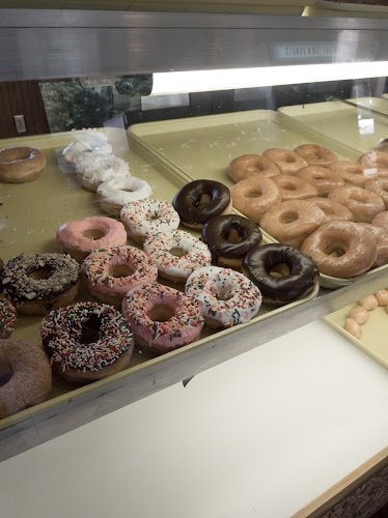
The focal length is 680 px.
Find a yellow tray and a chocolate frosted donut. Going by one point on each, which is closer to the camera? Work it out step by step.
Yellow tray: at (228, 144), depth ≈ 108.5 cm
Chocolate frosted donut: at (285, 270), depth ≈ 80.6 cm
Comparison: 80.6 < 108.5
Answer: chocolate frosted donut
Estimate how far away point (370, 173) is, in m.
1.017
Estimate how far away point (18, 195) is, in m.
0.902
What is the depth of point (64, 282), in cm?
72.5
